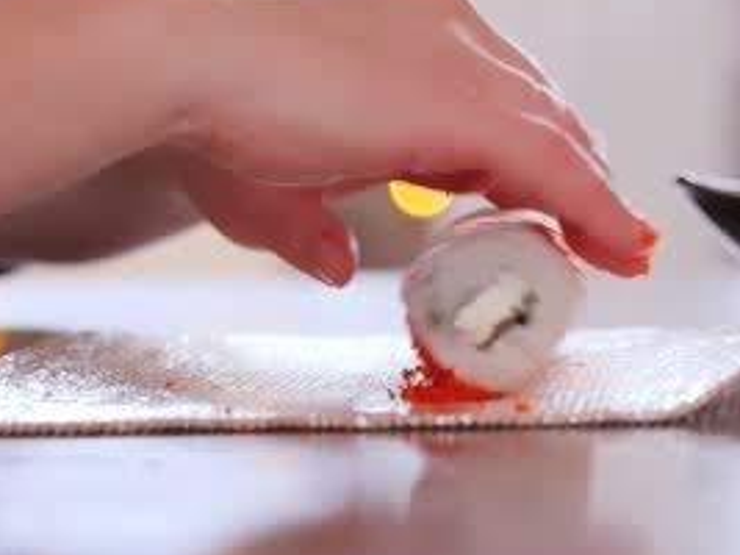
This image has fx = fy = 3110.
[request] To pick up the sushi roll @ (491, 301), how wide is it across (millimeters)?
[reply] 55 mm
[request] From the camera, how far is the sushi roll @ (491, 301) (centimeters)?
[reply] 90.4 cm
